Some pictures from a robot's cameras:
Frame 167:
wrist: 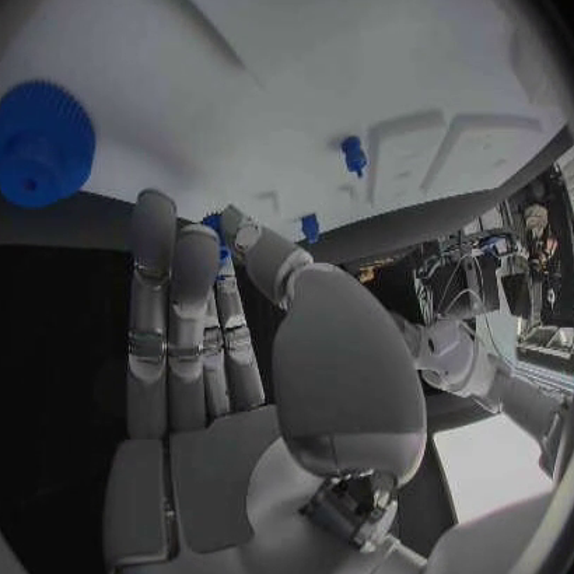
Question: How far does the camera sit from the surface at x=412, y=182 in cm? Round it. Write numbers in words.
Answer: Sixteen centimetres.

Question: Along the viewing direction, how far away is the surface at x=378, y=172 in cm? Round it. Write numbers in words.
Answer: Fourteen centimetres.

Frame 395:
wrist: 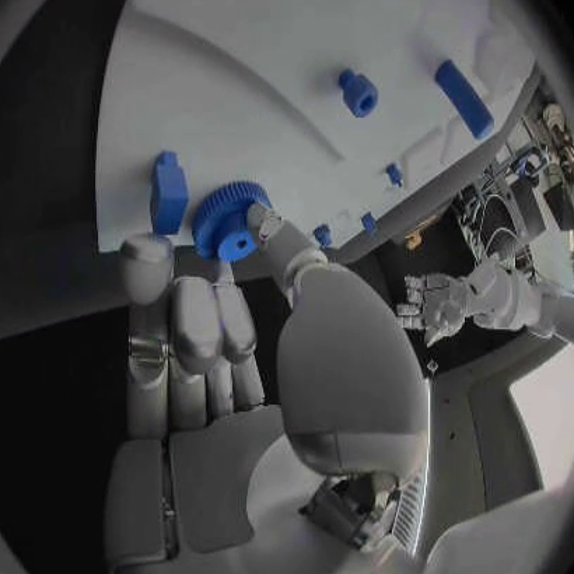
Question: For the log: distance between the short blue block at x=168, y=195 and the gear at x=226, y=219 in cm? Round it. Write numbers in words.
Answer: Six centimetres.

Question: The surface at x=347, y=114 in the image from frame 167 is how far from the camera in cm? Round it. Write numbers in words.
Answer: Nine centimetres.

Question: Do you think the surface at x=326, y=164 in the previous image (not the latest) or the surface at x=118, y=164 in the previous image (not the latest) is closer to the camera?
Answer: The surface at x=118, y=164 in the previous image (not the latest).

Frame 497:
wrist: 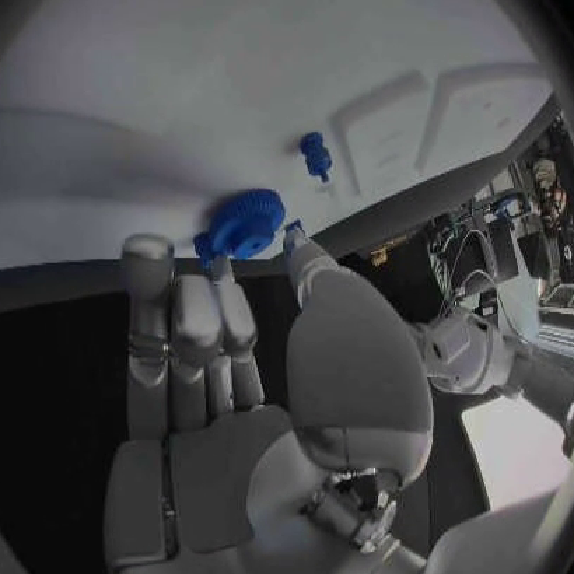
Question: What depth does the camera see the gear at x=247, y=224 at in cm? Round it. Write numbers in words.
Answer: Twelve centimetres.

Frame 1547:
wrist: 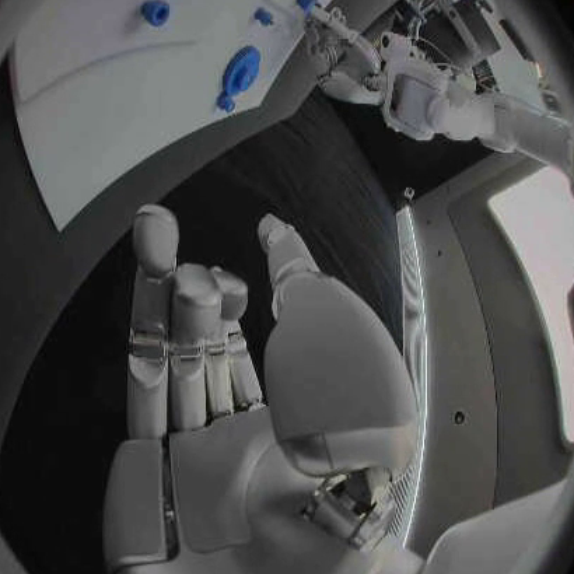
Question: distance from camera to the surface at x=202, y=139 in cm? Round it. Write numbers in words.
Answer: Twenty-six centimetres.

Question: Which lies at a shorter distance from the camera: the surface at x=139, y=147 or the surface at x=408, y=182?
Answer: The surface at x=139, y=147.

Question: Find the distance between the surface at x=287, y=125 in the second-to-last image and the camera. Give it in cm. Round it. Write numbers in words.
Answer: Eight centimetres.

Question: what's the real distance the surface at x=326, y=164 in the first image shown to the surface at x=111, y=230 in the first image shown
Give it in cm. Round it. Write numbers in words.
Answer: Twenty-one centimetres.

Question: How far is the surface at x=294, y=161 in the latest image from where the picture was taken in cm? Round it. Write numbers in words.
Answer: One hundred fourteen centimetres.

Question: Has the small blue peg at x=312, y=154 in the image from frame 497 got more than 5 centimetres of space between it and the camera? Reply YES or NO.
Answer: YES.

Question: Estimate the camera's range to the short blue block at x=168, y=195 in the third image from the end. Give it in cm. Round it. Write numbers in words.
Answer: Six centimetres.

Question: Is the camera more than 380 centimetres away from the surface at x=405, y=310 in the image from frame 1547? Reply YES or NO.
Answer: NO.

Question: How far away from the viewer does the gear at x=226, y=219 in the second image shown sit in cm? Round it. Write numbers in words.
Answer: Twelve centimetres.

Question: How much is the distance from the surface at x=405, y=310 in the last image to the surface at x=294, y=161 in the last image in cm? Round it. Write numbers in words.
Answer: One hundred fifty-nine centimetres.

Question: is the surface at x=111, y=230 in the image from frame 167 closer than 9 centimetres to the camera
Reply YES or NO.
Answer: NO.

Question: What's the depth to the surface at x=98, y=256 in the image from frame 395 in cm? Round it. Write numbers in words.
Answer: Ten centimetres.

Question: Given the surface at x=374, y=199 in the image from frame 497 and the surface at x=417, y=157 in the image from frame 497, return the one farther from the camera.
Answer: The surface at x=374, y=199 in the image from frame 497.

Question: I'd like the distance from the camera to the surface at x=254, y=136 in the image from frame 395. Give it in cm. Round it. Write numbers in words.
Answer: Nine centimetres.

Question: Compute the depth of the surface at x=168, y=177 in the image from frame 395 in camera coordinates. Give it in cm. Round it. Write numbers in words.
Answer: Six centimetres.

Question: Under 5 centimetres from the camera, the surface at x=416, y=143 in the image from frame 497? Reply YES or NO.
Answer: NO.

